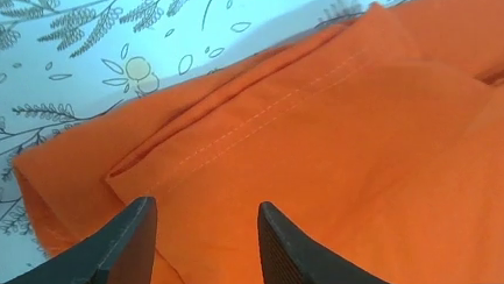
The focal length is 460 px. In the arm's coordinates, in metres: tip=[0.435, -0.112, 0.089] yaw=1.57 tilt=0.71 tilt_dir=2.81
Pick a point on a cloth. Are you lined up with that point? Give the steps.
Cloth: pixel (368, 127)
Going straight down, the gripper lands at: (174, 173)
Error right in the picture ≈ 0.093 m
Error up in the picture ≈ 0.017 m
Picture right, in the arm's axes = (cos(yaw), sin(yaw)) = (cos(1.57), sin(1.57)) = (0.001, 1.000)
Picture up, in the arm's axes = (-sin(yaw), cos(yaw)) = (-1.000, 0.001)
Move = error right · picture right + error up · picture up = 0.093 · (0.001, 1.000) + 0.017 · (-1.000, 0.001) = (-0.017, 0.093) m
Goal = tip + move = (0.435, -0.112) + (-0.017, 0.093) = (0.418, -0.019) m
Distance to move = √((-0.017)² + 0.093²) = 0.095 m
Lined up (within 0.02 m)? 0.095 ≥ 0.02, so no
